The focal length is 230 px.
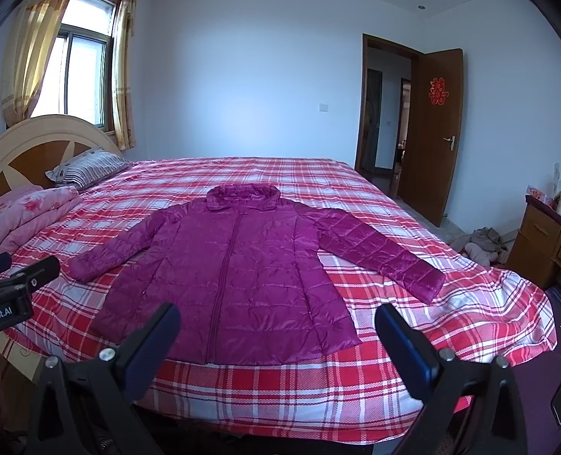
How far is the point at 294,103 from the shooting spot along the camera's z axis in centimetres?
215.5

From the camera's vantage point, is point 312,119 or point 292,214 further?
point 312,119

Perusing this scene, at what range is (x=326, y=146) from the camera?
2.372 meters

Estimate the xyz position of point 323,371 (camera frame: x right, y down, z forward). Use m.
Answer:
(0.057, 0.187, 0.258)

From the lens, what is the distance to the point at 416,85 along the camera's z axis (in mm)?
2069

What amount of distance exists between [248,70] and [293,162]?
138.6cm

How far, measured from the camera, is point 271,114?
2.190 meters

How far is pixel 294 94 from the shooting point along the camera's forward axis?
211.1 centimetres

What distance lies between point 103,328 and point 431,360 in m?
0.397

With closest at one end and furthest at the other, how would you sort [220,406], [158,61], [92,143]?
[220,406]
[92,143]
[158,61]

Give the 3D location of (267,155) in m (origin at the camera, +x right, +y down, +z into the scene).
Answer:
(-0.133, -0.761, 2.360)

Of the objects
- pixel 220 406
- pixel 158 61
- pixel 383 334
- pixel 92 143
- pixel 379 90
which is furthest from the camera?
pixel 379 90

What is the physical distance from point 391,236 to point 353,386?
0.414 meters

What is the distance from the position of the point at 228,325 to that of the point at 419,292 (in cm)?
31.9

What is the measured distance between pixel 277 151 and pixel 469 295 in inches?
89.59

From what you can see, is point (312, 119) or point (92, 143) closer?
point (92, 143)

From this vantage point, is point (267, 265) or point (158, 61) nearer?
point (267, 265)

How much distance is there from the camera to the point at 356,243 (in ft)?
1.600

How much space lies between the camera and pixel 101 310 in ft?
0.922

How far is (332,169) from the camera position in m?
1.231

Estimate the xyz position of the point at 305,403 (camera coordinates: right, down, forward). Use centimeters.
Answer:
(3.3, 21.8, 22.6)

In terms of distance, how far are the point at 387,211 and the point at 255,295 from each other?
57.4 centimetres

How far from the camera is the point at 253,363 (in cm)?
25.6
